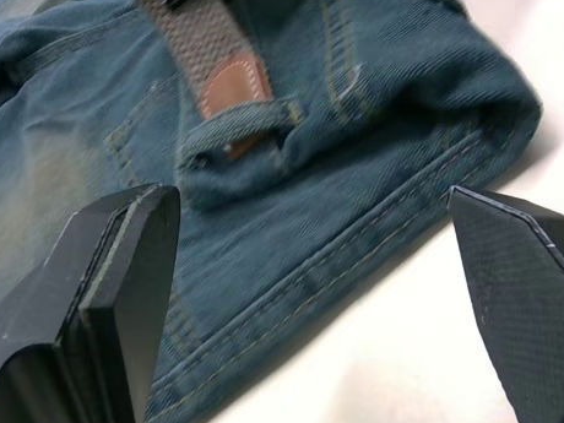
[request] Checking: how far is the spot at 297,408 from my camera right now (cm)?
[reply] 13.4 centimetres.
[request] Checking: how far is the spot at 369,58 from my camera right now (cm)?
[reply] 15.5 centimetres.
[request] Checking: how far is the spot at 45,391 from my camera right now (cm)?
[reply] 5.9 centimetres.
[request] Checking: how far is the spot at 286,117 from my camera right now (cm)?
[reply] 16.7 centimetres.
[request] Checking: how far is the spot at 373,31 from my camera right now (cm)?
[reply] 16.1 centimetres.
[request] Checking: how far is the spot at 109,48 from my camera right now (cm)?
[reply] 28.3 centimetres.
